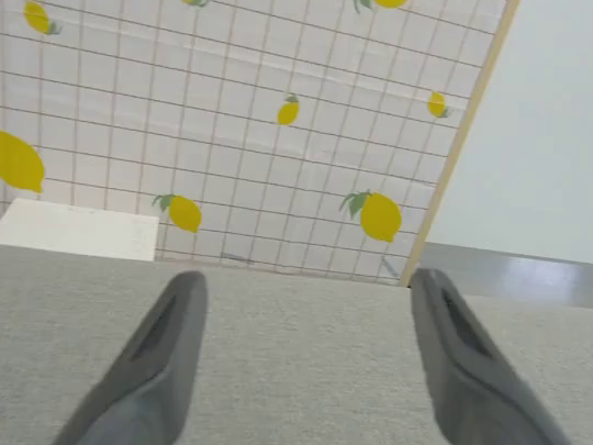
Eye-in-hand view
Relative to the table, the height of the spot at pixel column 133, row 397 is 133 millimeters.
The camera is 192 millimeters above the table.
